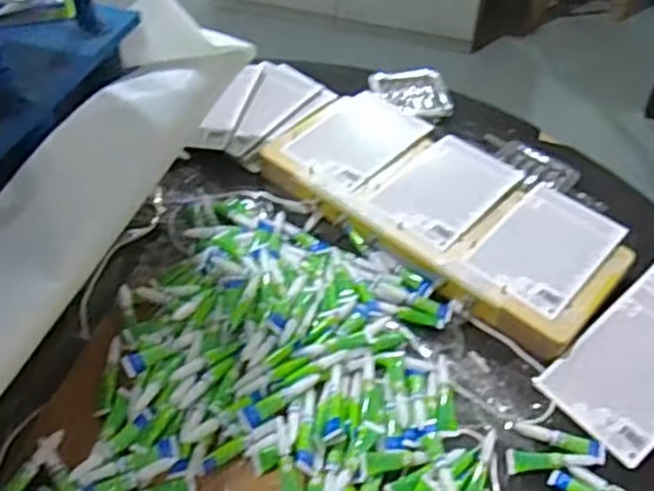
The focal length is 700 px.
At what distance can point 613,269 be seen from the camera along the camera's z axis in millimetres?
742

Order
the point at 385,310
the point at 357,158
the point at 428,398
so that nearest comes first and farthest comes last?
the point at 428,398 < the point at 385,310 < the point at 357,158

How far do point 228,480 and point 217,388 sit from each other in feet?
0.27

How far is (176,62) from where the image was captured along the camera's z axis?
73.4 centimetres

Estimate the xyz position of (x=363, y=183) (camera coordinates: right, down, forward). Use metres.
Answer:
(0.043, -0.073, 0.824)

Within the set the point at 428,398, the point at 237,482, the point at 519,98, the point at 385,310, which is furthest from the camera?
the point at 519,98

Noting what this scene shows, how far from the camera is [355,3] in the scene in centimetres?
259.5

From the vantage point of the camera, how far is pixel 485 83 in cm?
258.4

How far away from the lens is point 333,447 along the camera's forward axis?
0.62m

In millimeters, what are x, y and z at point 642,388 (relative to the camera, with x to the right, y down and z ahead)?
(302, 137, 663)

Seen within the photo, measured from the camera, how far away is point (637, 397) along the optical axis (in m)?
0.66

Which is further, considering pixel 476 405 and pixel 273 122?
pixel 273 122

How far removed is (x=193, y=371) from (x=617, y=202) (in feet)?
1.86

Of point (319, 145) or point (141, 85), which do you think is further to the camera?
point (319, 145)

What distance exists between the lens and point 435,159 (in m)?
0.85

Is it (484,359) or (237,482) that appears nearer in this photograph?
(237,482)

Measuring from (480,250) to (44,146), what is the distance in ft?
1.45

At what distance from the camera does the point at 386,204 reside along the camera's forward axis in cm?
80.0

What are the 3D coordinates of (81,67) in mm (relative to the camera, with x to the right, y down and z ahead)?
(-226, -164, 649)

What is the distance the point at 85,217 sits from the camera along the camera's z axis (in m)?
0.59

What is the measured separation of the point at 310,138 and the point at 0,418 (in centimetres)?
46.4

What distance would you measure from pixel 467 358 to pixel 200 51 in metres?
0.42

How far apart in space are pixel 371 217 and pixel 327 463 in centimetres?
28.8
